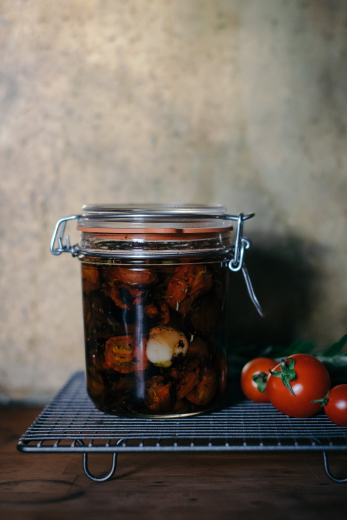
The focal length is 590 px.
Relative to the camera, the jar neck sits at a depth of 36.3 centimeters.
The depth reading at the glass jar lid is 35.9 centimeters.
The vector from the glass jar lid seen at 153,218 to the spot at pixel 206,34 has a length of 18.9 centimeters.
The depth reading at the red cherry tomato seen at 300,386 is 36.7 centimeters.
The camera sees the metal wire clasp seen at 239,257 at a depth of 40.0 centimeters.
